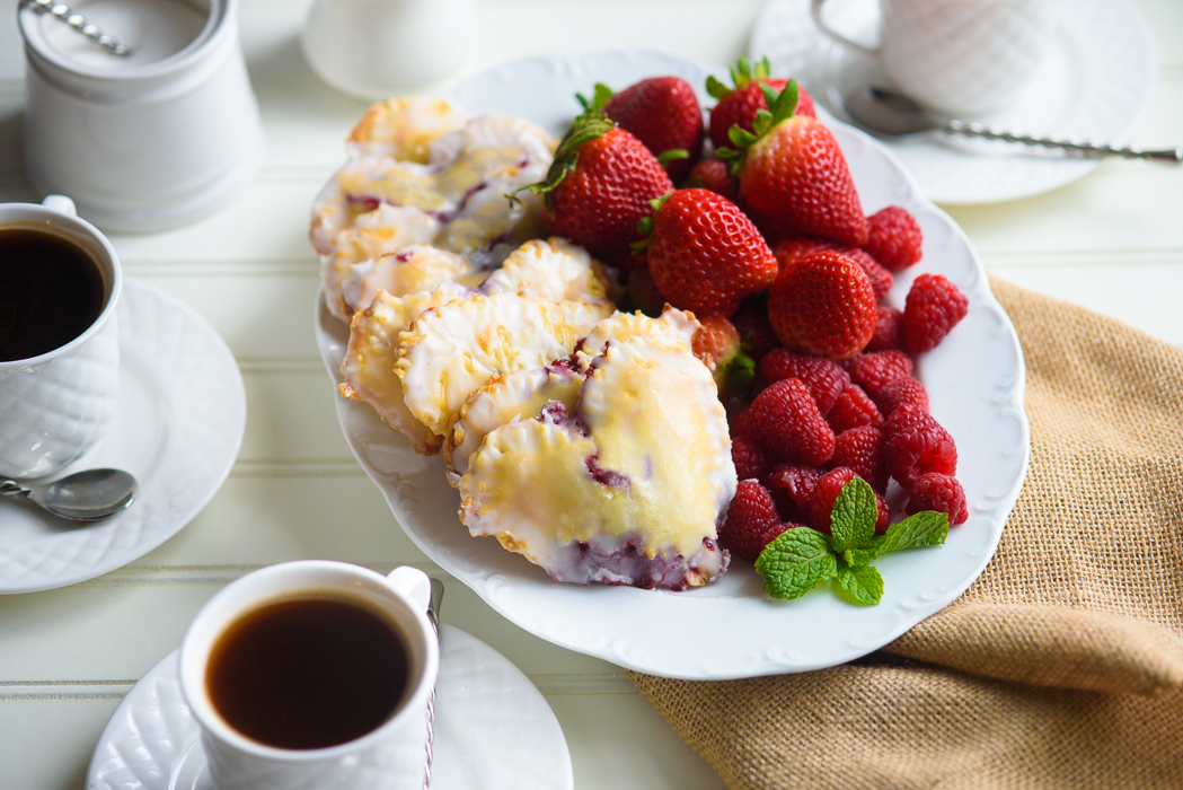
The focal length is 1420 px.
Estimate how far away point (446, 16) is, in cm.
61.2
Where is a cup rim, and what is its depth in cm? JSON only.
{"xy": [218, 626], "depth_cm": 37.9}
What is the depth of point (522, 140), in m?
0.520
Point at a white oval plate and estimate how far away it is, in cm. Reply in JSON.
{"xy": [736, 597], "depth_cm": 44.1}
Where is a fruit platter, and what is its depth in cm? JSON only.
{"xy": [672, 372], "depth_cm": 44.0}
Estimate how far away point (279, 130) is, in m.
0.623
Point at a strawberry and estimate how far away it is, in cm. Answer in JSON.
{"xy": [796, 174], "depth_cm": 49.3}
